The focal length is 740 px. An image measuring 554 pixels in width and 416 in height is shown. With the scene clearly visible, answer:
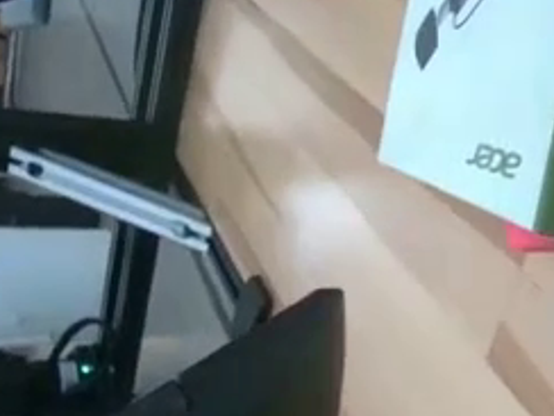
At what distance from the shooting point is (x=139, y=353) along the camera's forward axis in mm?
657

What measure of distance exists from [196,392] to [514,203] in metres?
0.086

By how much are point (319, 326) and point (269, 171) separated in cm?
31.9

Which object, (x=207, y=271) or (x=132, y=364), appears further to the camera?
(x=132, y=364)

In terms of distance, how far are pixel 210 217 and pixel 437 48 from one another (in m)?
0.335

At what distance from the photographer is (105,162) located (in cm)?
56.1

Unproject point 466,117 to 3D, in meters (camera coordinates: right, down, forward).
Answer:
(0.043, -0.021, 0.161)

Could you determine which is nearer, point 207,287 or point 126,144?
point 207,287

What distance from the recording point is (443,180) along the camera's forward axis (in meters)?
0.167

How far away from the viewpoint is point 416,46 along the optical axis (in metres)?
0.190

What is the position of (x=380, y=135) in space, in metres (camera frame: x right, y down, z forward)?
(0.043, -0.030, 0.299)

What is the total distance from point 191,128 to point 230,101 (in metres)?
0.081

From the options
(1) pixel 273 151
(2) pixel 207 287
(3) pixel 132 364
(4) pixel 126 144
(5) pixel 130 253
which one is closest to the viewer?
(1) pixel 273 151

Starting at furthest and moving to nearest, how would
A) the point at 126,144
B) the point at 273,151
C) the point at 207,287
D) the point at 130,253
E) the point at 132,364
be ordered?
the point at 132,364, the point at 130,253, the point at 126,144, the point at 207,287, the point at 273,151

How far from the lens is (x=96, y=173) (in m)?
0.529

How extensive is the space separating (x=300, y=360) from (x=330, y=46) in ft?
0.913

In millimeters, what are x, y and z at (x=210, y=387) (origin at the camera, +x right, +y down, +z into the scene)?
(-6, 18, 76)

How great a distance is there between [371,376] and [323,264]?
63 mm

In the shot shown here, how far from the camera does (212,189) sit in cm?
49.8

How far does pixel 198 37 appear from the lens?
0.538 m

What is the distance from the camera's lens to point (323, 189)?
0.346 metres

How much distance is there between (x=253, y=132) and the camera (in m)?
0.433
